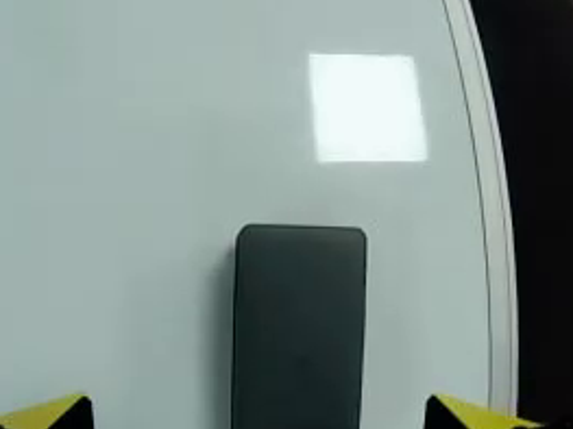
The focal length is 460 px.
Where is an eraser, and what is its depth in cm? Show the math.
Position in the image: (299, 360)
Endpoints: (232, 366), (363, 369)
Span in pixels = sqrt((363 - 232)^2 + (369 - 366)^2) = 131 px
Actual span ≈ 4.7 cm
Distance from the camera = focal length * actual span / span in pixels = 460 * 4.7 / 131 = 16.5 cm
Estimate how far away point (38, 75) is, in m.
0.204
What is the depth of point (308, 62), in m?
0.209
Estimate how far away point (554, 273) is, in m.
0.207
